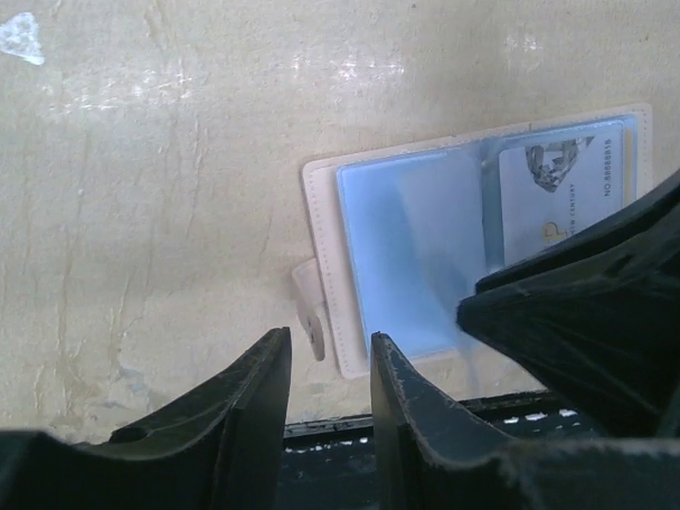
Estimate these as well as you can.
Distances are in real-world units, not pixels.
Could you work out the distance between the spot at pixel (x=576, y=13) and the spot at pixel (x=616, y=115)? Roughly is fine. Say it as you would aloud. two inches
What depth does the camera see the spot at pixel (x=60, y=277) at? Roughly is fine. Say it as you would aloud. eight inches
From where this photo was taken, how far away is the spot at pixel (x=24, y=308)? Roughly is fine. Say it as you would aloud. eight inches
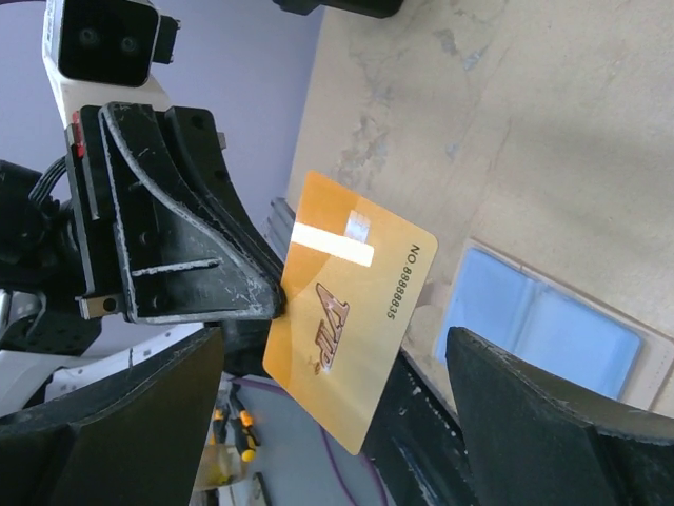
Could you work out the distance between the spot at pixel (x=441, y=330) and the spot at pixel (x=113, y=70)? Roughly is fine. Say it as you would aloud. eleven inches
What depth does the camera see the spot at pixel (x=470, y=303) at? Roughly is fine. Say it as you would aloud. fourteen inches
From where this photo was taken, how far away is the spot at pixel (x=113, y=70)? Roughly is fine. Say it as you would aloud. nine inches
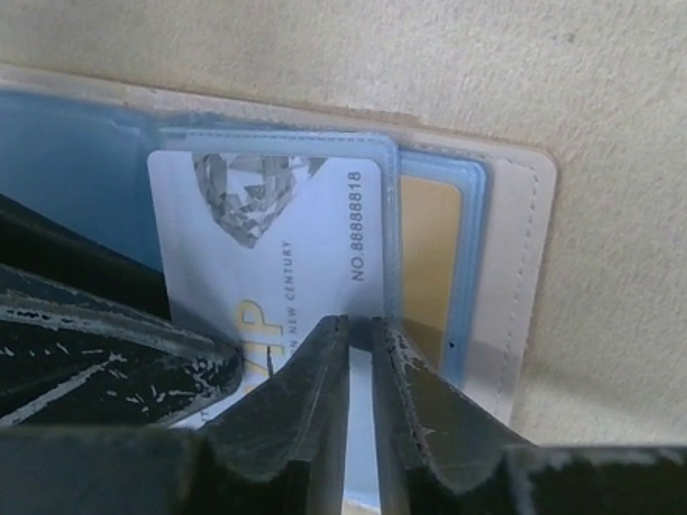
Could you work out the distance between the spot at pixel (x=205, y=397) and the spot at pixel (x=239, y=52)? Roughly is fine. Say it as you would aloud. three inches
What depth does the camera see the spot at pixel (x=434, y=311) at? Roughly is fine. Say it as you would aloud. six inches
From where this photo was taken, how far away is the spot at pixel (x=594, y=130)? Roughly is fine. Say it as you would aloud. five inches
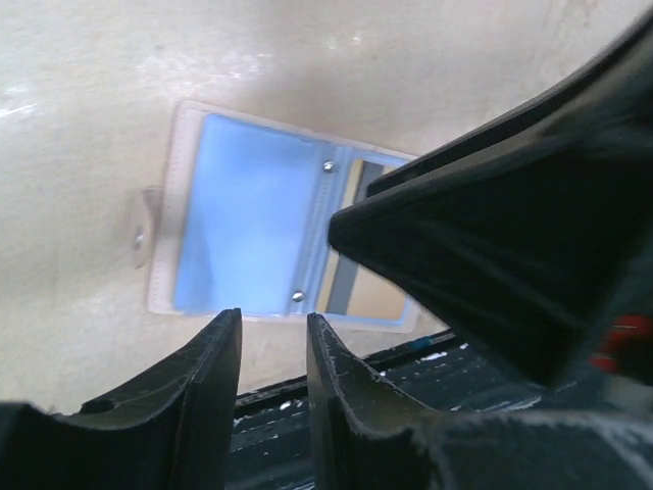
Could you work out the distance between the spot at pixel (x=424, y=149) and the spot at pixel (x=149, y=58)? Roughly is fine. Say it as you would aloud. six inches
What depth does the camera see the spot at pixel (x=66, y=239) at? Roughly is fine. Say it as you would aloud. eight inches
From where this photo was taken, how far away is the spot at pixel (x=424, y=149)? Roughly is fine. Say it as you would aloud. ten inches
